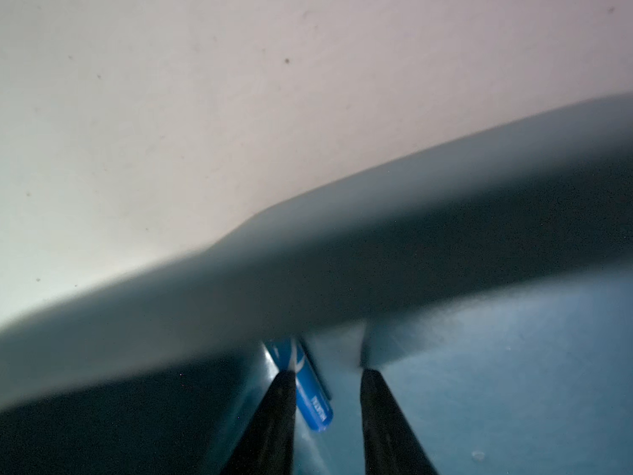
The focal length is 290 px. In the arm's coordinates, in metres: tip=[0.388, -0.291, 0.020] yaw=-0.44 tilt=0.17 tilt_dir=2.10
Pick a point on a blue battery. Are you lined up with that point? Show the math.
Blue battery: at (286, 350)
Spot straight below the gripper: (335, 368)
Gap right in the picture ≈ -0.018 m
Gap up in the picture ≈ 0.007 m
Picture right, in the arm's axes = (cos(yaw), sin(yaw)) = (cos(-0.44), sin(-0.44)) = (0.905, -0.426)
Picture up, in the arm's axes = (-sin(yaw), cos(yaw)) = (0.426, 0.905)
Move = gap right × picture right + gap up × picture up = -0.018 × (0.905, -0.426) + 0.007 × (0.426, 0.905) = (-0.013, 0.014) m
Goal = tip + move = (0.388, -0.291) + (-0.013, 0.014) = (0.375, -0.277) m
Length of the move = √((-0.013)² + 0.014²) = 0.019 m
Lined up (within 0.02 m)? 0.019 < 0.02, so yes
